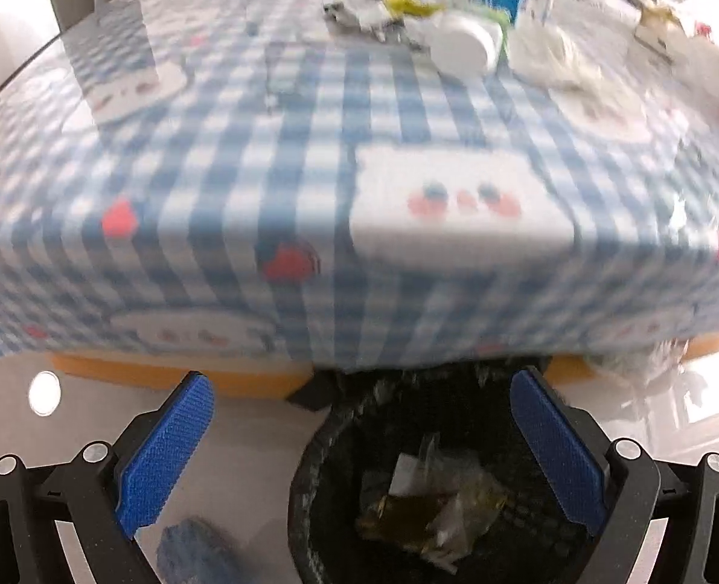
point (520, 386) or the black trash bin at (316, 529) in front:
point (520, 386)
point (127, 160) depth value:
158 millimeters
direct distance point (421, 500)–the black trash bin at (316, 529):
166 millimeters
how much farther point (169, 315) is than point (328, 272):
36 millimeters
